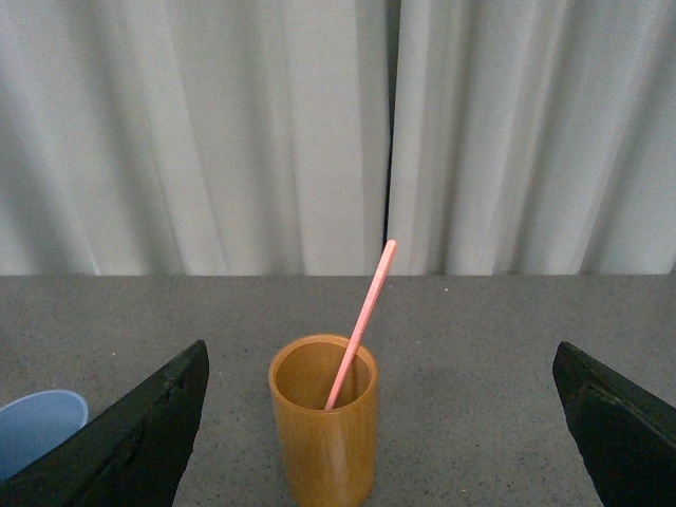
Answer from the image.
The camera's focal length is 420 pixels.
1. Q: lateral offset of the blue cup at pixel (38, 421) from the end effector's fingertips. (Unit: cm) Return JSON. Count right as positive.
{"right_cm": -23.9}
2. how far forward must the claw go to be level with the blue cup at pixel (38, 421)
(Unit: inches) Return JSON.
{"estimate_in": 5.4}
